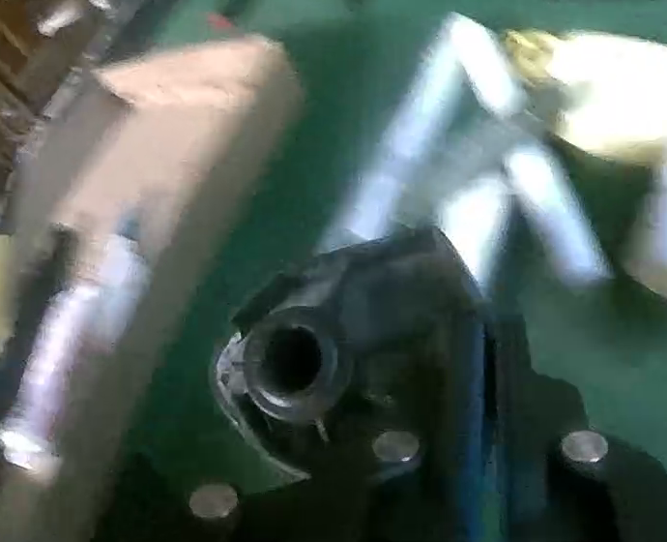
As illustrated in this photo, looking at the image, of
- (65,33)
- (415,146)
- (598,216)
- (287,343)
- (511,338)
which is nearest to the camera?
(511,338)

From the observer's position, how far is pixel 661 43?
0.695ft

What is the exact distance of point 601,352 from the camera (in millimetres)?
173

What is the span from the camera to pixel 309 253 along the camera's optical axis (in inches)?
10.24

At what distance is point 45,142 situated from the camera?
1.283 ft

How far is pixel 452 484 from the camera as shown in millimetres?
80

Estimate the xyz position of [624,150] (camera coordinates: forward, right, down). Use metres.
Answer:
(0.189, 0.102, -0.041)

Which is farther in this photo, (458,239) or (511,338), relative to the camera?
(458,239)

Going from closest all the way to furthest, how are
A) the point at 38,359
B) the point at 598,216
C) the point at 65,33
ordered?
the point at 598,216 → the point at 38,359 → the point at 65,33

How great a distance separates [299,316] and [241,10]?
35.7cm

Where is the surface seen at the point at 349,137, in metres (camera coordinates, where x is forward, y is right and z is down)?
(0.284, 0.007, -0.064)

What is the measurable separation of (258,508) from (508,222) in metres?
0.160

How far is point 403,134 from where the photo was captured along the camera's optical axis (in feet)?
0.823

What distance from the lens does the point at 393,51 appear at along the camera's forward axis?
300 millimetres

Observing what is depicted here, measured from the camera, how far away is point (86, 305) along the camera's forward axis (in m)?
0.308

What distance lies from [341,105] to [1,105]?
1.753 meters

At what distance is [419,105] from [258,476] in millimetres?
170

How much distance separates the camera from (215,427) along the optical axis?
9.55 inches

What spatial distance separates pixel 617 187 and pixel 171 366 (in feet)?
0.682

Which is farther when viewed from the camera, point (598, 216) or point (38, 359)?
point (38, 359)

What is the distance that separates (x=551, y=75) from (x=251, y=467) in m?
0.194

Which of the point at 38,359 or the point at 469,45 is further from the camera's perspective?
the point at 38,359

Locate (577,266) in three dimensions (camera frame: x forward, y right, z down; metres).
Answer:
(0.177, 0.076, 0.000)
